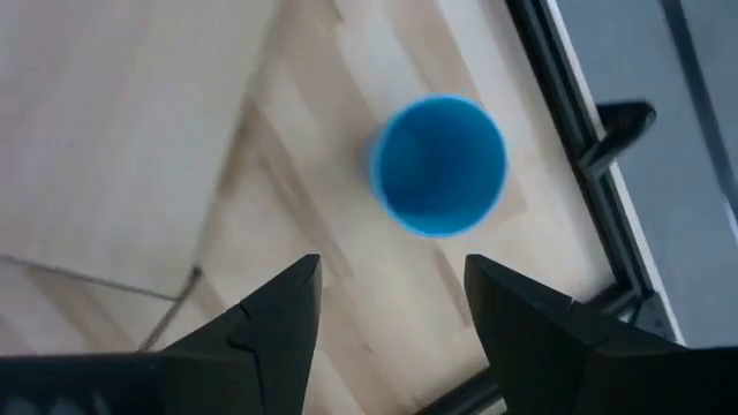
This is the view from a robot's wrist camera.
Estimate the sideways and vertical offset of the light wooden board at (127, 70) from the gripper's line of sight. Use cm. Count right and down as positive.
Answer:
[-15.3, -5.4]
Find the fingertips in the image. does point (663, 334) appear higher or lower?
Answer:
Lower
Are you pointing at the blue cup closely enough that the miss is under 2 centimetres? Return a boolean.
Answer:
False
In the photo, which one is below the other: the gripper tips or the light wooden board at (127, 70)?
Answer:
The gripper tips
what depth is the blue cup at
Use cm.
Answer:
29.2
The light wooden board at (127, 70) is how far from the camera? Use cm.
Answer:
21.9
